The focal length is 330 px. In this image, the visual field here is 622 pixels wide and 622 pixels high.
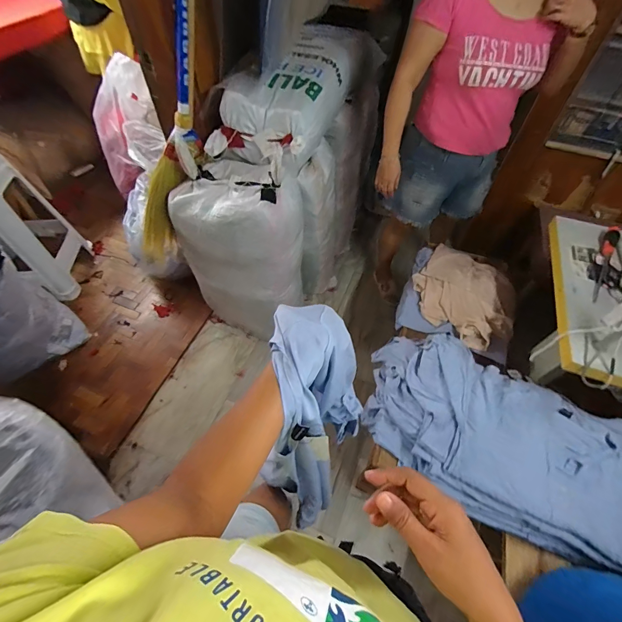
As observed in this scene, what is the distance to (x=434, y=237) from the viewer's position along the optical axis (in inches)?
70.41

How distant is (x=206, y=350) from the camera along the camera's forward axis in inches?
63.12

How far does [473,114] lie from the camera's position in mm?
1029

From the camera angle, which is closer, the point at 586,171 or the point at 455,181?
the point at 455,181

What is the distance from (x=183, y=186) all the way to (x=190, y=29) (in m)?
0.45

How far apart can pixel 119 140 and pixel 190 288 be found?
1.01 metres

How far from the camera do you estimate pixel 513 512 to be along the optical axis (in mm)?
742

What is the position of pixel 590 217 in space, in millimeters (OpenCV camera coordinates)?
(1254, -419, 1500)

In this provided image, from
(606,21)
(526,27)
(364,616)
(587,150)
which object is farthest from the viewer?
(587,150)

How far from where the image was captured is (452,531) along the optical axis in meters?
0.28

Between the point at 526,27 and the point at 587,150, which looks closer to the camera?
the point at 526,27

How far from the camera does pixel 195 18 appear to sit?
38.91 inches

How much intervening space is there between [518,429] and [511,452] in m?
0.06

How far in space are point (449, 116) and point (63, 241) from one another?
212.6cm

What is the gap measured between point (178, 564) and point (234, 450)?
0.485ft

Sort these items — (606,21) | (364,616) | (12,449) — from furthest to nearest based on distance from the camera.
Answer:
(606,21)
(12,449)
(364,616)

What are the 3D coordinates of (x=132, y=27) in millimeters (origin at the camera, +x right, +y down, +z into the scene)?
(-555, -879, 1039)

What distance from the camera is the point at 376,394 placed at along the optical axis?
99.9cm

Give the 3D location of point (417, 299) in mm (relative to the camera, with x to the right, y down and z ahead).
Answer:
(374, -41, 1170)

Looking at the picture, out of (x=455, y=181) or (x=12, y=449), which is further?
(x=455, y=181)

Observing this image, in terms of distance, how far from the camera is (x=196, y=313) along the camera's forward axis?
1.73m

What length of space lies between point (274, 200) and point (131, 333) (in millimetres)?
1170

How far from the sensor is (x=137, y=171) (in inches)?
80.60
